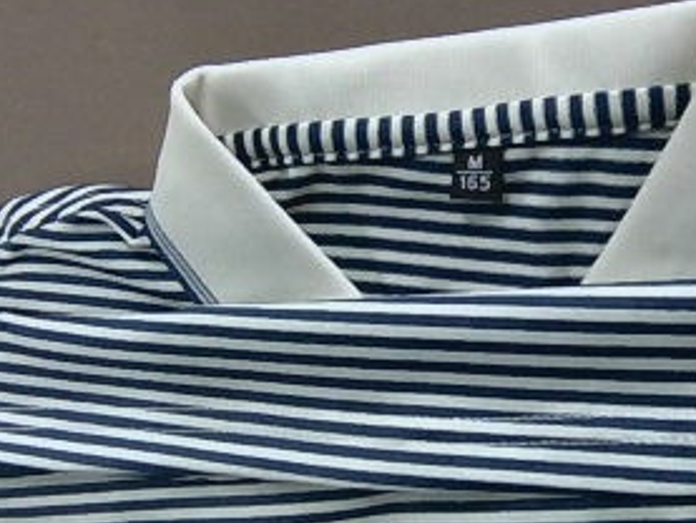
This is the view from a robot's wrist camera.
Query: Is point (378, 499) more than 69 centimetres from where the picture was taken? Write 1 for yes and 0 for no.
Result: 0
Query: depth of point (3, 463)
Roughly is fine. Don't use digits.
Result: Thirty-four centimetres.
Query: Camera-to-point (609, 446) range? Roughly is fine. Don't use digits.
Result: Twenty-six centimetres.
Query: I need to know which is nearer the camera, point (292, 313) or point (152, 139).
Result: Point (292, 313).
